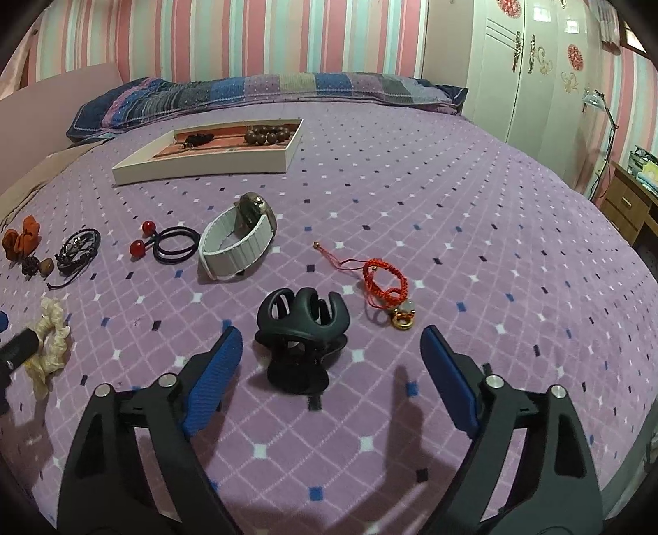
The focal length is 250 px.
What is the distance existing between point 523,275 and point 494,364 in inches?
4.40

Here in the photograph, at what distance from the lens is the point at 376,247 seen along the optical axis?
210 mm

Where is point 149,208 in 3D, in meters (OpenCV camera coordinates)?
(-0.220, -0.066, 0.253)

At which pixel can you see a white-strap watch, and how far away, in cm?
(239, 243), 16.2 cm

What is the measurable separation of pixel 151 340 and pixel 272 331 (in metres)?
0.093

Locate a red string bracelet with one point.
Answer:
(385,284)

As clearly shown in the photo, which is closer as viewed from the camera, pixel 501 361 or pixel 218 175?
pixel 501 361

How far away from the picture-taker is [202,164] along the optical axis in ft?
1.037

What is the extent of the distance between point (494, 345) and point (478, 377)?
8.9cm

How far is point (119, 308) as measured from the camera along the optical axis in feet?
0.474

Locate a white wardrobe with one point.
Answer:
(535, 70)

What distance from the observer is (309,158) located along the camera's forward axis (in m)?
0.382

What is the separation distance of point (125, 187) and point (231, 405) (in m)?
0.414

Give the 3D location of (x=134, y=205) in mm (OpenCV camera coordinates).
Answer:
(-261, -77, 264)

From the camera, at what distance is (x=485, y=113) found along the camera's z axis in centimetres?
106.8

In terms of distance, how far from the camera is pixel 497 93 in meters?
0.974

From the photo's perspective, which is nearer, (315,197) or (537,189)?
(315,197)

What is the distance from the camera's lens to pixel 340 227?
231mm

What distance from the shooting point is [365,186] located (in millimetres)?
308

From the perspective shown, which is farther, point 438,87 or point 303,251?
point 438,87

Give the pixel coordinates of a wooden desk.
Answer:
[629, 206]
